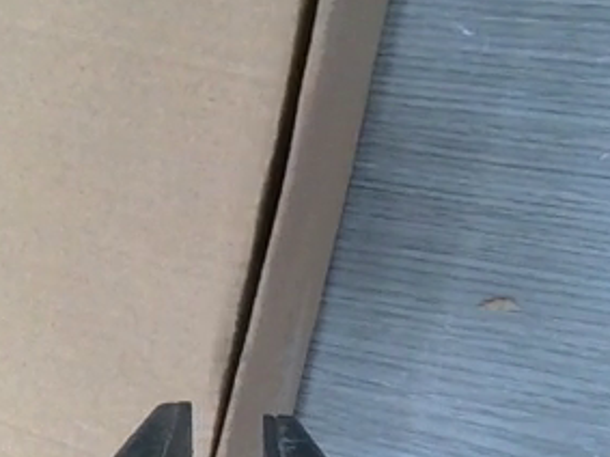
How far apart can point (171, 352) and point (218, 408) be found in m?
0.015

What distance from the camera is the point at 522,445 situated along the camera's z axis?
8.68 inches

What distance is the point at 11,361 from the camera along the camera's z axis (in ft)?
0.582

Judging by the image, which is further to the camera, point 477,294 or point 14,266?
point 477,294

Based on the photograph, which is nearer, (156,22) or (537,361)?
(156,22)

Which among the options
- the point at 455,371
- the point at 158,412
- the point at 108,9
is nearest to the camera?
the point at 158,412

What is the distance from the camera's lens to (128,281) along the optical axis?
0.546ft

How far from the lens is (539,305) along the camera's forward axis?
0.213 metres

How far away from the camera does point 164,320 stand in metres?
0.166

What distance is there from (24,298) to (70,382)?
20 millimetres

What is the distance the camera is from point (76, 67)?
162 mm

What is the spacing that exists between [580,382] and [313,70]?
0.112 meters

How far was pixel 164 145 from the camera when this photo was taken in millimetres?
160

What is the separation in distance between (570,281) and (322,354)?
0.217 feet

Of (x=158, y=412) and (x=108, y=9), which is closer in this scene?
(x=158, y=412)

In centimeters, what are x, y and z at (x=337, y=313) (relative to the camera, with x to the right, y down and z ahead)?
(0.8, 2.3, 22.6)

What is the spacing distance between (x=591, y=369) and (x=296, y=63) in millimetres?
115

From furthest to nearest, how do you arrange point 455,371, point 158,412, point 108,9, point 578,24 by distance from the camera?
1. point 455,371
2. point 578,24
3. point 108,9
4. point 158,412

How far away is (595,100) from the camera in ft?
0.661

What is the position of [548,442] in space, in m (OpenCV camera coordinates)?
(0.063, 0.056, 0.219)

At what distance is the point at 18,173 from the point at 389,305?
0.101m

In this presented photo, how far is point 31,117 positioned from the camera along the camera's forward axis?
0.166 metres

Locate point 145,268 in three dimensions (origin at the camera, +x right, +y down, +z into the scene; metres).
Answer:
(-0.032, 0.008, 0.165)
